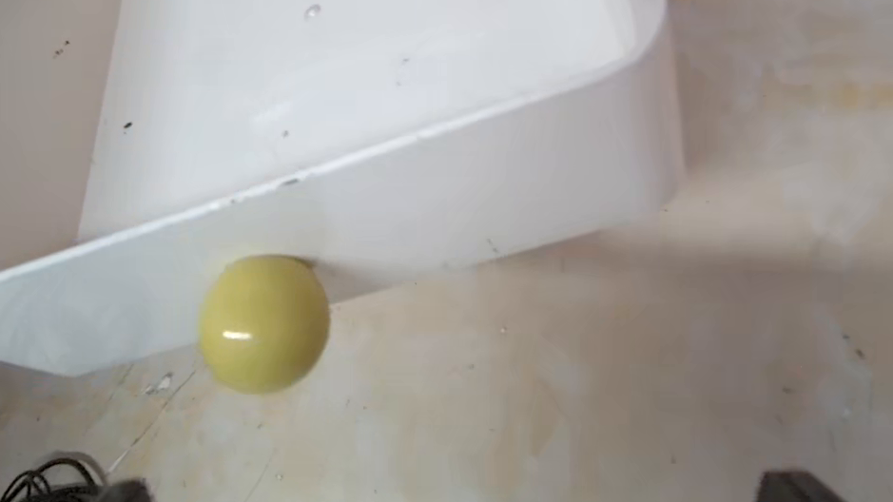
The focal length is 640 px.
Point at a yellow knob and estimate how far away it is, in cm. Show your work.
Position in the image: (266, 322)
Endpoints: (199, 324), (329, 324)
Size in pixels = 329 - 199 = 130 px
Real size: about 2.8 cm
Depth = focal length * real size / size in pixels = 640 * 2.8 / 130 = 13.8 cm
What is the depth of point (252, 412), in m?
0.253
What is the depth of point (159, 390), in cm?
27.4
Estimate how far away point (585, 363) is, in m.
0.217
